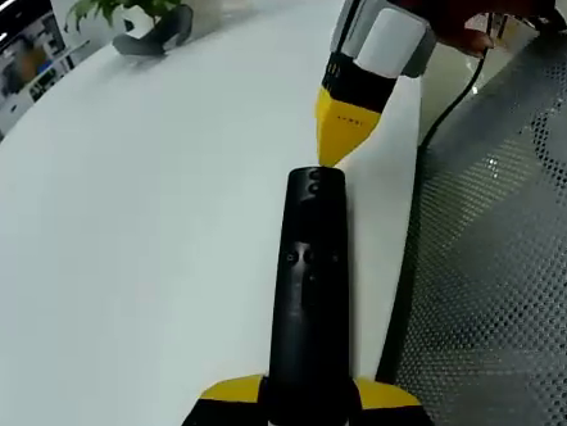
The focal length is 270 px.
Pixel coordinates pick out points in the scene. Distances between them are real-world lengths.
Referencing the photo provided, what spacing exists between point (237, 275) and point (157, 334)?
6.3 centimetres

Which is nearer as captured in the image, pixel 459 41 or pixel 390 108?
pixel 459 41

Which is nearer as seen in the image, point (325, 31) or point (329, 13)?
point (325, 31)

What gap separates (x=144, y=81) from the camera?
0.36 metres

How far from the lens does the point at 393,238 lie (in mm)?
158

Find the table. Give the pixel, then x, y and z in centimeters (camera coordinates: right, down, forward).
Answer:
[119, 234], at (-13.0, 1.3, 18.6)

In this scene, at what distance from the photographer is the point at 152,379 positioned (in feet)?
0.40

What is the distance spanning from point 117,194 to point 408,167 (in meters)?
0.25

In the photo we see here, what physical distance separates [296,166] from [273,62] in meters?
0.21

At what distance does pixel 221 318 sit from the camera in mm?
142

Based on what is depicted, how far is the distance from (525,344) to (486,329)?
0.02 metres

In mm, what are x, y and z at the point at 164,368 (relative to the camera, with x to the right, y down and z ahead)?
(-71, 86, 127)

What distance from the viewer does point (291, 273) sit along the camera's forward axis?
4.92 inches

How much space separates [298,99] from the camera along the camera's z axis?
26.0 centimetres

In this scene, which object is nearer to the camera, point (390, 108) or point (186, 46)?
point (390, 108)

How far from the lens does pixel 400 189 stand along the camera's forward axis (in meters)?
0.18

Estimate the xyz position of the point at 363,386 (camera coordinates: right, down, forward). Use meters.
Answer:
(0.029, 0.065, 0.083)

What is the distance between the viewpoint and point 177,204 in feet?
0.64
